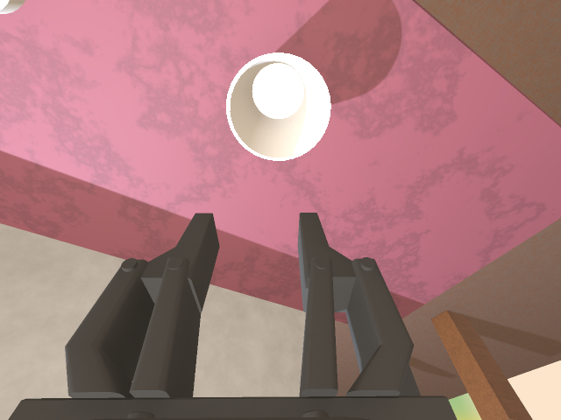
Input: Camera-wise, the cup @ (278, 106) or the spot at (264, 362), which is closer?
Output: The cup @ (278, 106) is closer to the camera.
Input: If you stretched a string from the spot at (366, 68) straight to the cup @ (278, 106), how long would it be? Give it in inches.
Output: ~4.0 in
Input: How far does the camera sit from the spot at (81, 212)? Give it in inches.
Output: I'd say 15.0 in.
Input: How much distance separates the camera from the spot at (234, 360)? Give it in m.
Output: Estimated at 0.626 m.
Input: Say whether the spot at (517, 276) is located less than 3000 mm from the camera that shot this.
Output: Yes.
